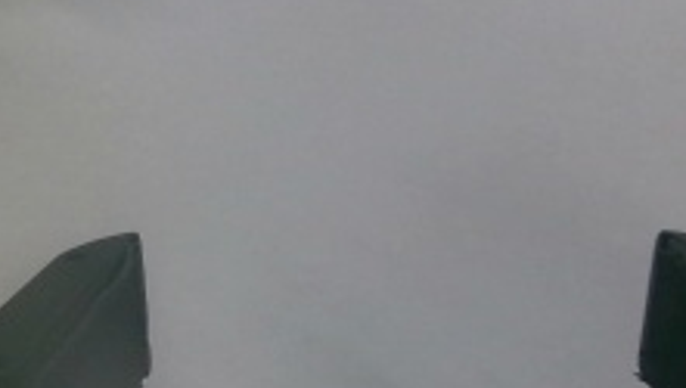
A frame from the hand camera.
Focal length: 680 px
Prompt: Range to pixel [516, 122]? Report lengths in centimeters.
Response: 21.3 cm

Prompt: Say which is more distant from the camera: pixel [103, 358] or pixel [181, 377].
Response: Pixel [181, 377]

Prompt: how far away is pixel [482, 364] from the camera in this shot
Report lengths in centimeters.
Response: 15.9 cm

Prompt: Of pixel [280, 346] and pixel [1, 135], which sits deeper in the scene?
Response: Pixel [1, 135]

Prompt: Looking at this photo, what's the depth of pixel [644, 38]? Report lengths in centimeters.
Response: 23.4 cm

